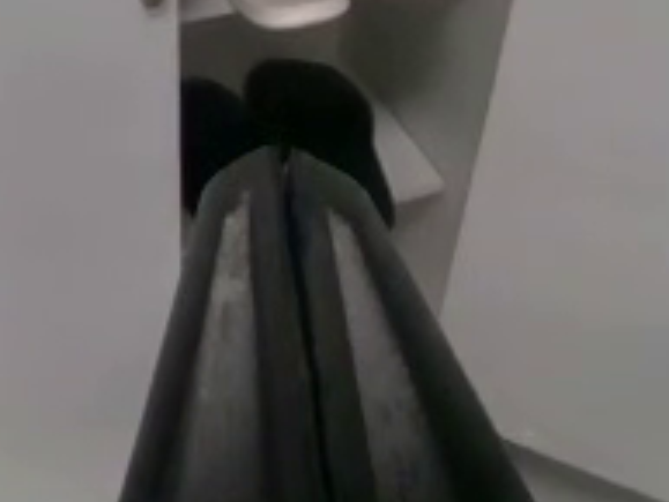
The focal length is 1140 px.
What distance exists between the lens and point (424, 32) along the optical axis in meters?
0.96

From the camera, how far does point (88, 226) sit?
740 mm

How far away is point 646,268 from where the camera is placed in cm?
91.1

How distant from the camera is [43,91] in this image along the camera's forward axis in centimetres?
64.8

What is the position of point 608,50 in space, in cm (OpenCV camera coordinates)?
(18.2, -13.7, 80.2)

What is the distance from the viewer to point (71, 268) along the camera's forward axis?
75.8cm

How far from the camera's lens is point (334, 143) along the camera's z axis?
0.97m

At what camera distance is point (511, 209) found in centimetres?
92.0

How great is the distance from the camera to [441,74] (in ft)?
3.11

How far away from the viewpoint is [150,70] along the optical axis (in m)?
0.67
